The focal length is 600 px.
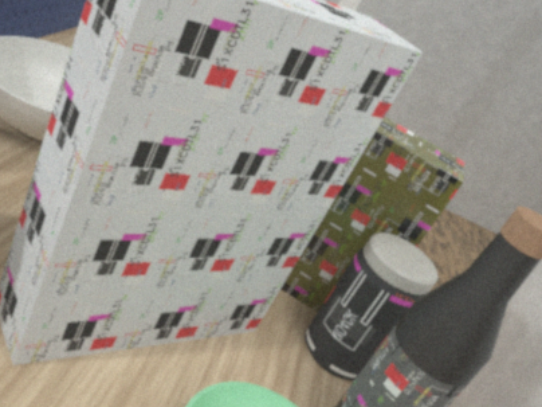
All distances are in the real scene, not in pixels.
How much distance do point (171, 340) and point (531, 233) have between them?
27.5 cm

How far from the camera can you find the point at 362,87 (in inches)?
15.92

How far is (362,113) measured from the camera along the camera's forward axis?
0.422m

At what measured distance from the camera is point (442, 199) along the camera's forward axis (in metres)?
0.528

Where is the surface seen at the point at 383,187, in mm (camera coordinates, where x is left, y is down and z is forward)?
(-100, -14, 540)

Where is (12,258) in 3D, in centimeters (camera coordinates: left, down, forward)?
(17.6, 3.8, 40.1)

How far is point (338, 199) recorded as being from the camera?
0.557 m

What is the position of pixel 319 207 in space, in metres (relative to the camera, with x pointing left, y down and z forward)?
(-0.038, 0.003, 0.467)

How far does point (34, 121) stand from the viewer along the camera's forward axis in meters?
0.579

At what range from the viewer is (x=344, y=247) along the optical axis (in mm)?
572

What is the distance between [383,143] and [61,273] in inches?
11.61

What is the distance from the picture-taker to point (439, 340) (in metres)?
0.387

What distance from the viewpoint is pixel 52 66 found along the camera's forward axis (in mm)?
715

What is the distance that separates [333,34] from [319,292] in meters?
0.303

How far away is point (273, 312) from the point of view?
573mm
